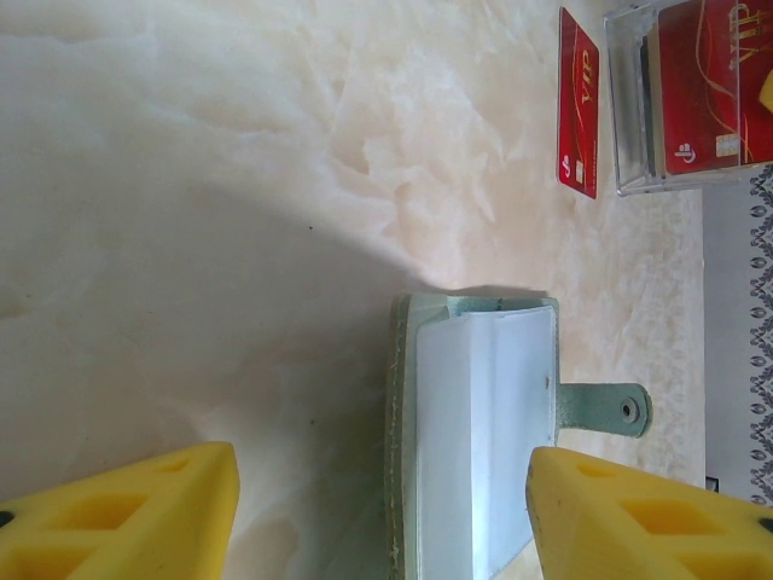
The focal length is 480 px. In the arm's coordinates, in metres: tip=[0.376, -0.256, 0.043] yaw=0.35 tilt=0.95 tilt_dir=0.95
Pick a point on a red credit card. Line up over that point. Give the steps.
Red credit card: at (577, 53)
Where the gripper would land: (288, 439)
Gap right in the picture ~ 0.177 m
Gap up in the picture ~ 0.163 m
Picture right, in the arm's axes = (cos(yaw), sin(yaw)) = (cos(0.35), sin(0.35)) = (0.939, 0.343)
Picture up, in the arm's axes = (-sin(yaw), cos(yaw)) = (-0.343, 0.939)
Move = gap right * picture right + gap up * picture up = 0.177 * (0.939, 0.343) + 0.163 * (-0.343, 0.939) = (0.110, 0.214) m
New position = tip + move = (0.376, -0.256) + (0.110, 0.214) = (0.486, -0.042) m
Distance to move = sqrt(0.110**2 + 0.214**2) = 0.241 m
Lined up to begin with (within 0.02 m)? 0.241 >= 0.02, so no
